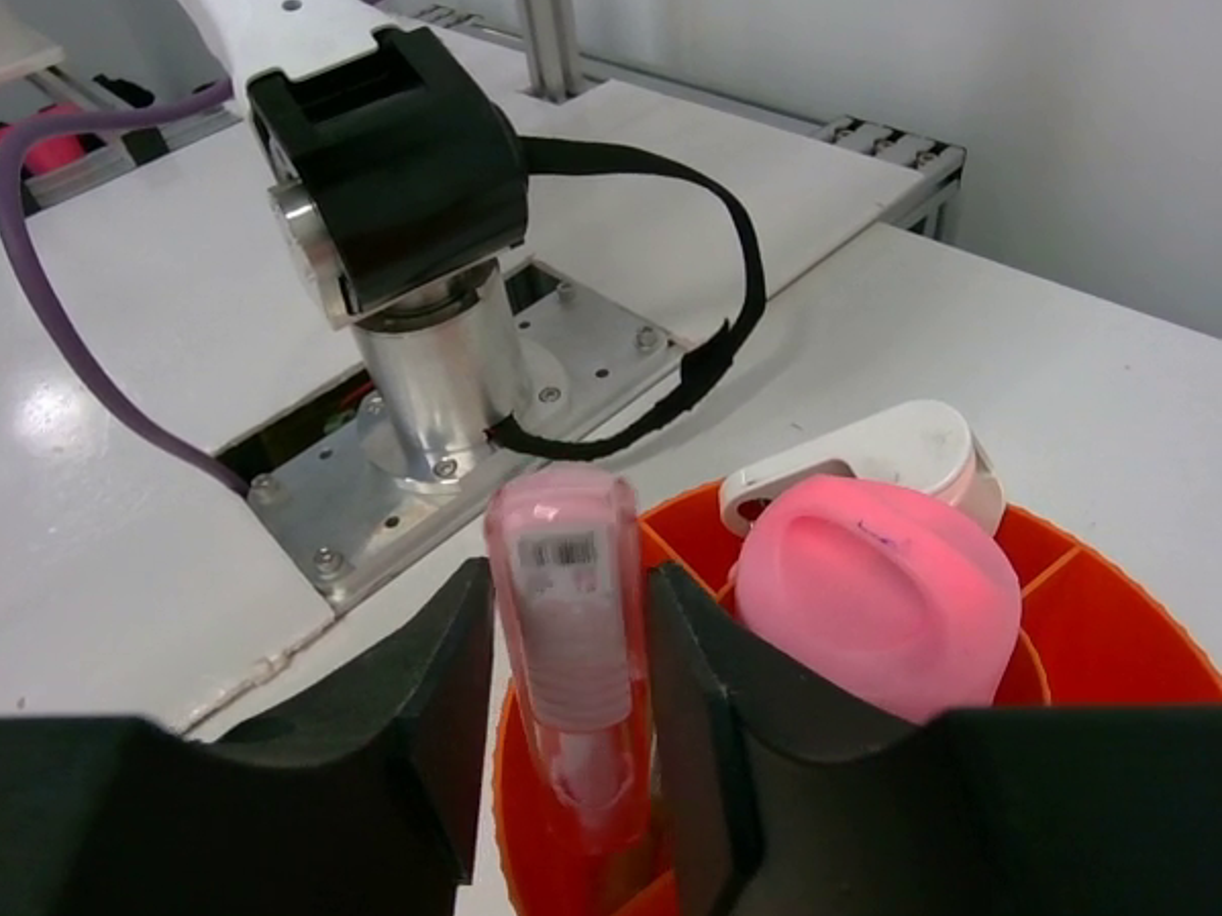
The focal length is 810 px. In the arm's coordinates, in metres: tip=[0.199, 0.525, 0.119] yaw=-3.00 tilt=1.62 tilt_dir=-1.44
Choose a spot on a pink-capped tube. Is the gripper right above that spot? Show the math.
Pink-capped tube: pixel (562, 523)
Where the gripper would land: (568, 583)
Error right in the image ≈ 0.003 m
Error up in the image ≈ -0.006 m, after correcting for the viewing angle (in raw pixels, the point is above the landing spot)
Image right, in the arm's axes = (cos(yaw), sin(yaw)) = (cos(-3.00), sin(-3.00)) = (-0.990, -0.141)
Image up, in the arm's axes = (-sin(yaw), cos(yaw)) = (0.141, -0.990)
Move = error right * image right + error up * image up = 0.003 * (-0.990, -0.141) + (-0.006) * (0.141, -0.990) = (-0.004, 0.006) m
New position = tip + move = (0.199, 0.525) + (-0.004, 0.006) = (0.195, 0.531) m
Length of the move = sqrt((-0.004)^2 + 0.006^2) = 0.007 m
Lined up (within 0.02 m)? 0.007 < 0.02, so yes
